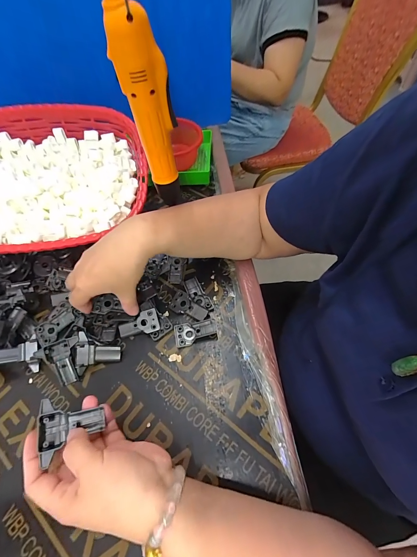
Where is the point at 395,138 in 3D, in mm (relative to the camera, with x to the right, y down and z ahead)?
(151, -112, 208)

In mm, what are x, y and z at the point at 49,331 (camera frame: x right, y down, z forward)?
(-235, 78, 383)

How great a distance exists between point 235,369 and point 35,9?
0.560m

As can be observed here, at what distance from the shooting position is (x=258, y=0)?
2.239 ft

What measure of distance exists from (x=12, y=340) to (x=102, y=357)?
0.136 m

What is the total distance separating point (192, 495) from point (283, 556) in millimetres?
82

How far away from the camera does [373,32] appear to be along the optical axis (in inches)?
34.10

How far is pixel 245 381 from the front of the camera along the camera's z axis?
0.340 metres

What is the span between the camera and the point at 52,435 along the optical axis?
0.259 metres

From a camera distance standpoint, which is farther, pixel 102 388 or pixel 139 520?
pixel 102 388

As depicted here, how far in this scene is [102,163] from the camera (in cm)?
46.7

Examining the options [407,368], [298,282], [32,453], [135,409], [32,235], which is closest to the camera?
[407,368]

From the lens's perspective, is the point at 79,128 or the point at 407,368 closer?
the point at 407,368

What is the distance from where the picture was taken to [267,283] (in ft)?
2.039

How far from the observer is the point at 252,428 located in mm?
311

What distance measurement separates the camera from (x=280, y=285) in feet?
1.982

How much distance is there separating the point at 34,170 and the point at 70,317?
0.265 meters

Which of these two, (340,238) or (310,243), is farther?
(310,243)

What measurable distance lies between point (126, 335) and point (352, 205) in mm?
327

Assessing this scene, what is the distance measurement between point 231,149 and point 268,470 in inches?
38.45

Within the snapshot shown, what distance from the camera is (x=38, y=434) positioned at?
25.3 centimetres

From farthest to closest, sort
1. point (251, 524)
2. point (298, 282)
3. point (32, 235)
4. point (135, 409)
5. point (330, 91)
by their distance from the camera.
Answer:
point (330, 91), point (298, 282), point (32, 235), point (135, 409), point (251, 524)

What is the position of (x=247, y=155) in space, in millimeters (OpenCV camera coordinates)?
(151, -474, 1001)
